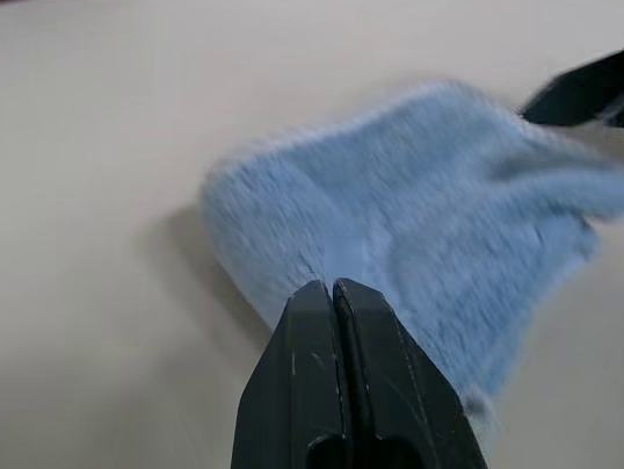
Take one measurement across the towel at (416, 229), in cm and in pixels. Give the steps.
Actual span ≈ 11.9 cm
Endpoints: (252, 147), (545, 295)
Span in the image = √((545 - 252)² + (295 - 147)²) = 328 px
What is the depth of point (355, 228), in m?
0.170
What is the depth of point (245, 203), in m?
0.150
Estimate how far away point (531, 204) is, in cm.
18.2
